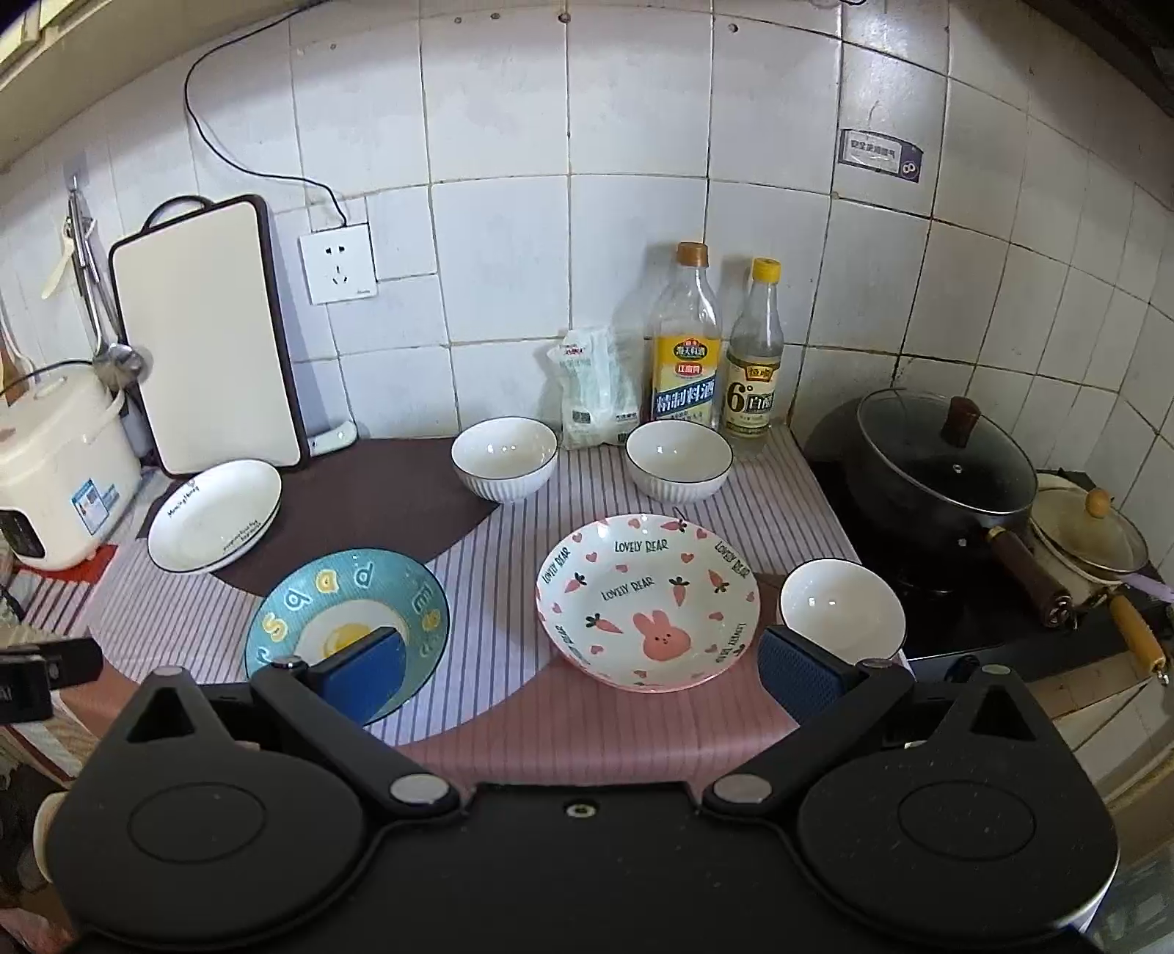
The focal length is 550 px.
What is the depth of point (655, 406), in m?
0.620
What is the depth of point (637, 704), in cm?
41.3
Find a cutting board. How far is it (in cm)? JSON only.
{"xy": [193, 282], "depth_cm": 51.3}
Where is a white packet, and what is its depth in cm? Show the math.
Position in the image: (596, 369)
Opposite edges: (592, 329), (604, 442)
Size in the image = sqrt((604 - 592)**2 + (442 - 329)**2) = 114 px
True size ~ 13.5 cm
Distance = focal length * true size / size in the image = 550 * 13.5 / 114 = 65.1 cm
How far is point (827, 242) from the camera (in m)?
0.543
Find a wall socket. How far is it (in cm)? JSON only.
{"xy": [336, 260], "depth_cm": 55.1}
